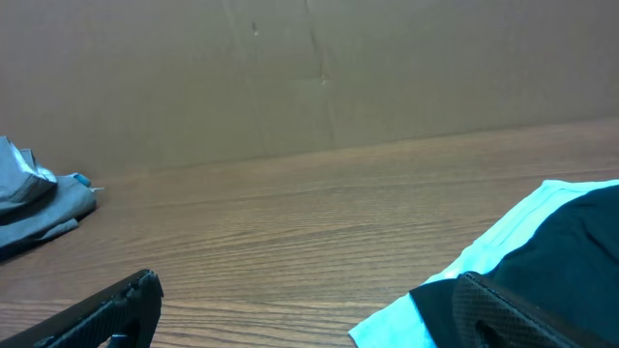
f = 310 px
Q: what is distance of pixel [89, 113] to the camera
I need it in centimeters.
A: 69.2
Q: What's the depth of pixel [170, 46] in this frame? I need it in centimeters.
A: 59.1
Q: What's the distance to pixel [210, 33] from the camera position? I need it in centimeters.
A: 56.8
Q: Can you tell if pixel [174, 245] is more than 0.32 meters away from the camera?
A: yep
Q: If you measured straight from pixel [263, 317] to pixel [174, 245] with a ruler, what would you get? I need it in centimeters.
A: 21.0
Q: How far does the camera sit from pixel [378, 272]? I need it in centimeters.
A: 33.1
